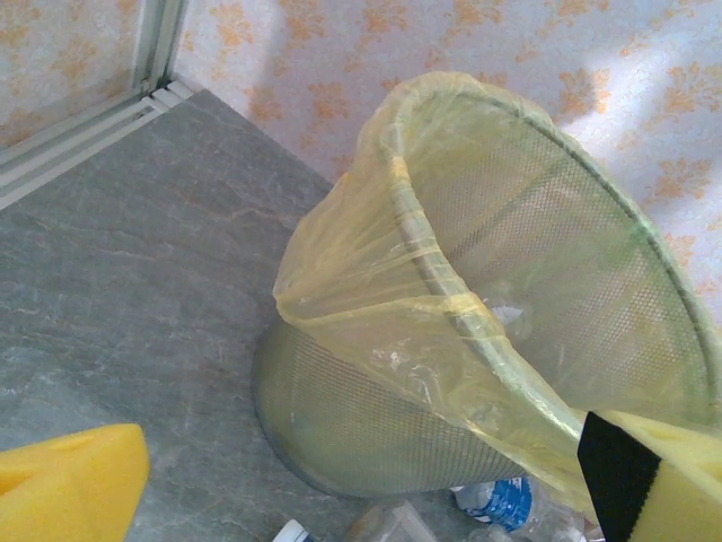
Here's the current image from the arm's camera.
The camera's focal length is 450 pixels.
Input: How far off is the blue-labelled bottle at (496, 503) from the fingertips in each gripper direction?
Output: 129mm right / 305mm down / 212mm forward
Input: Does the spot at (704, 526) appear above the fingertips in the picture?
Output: no
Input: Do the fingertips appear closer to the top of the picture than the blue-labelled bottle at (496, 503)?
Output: yes
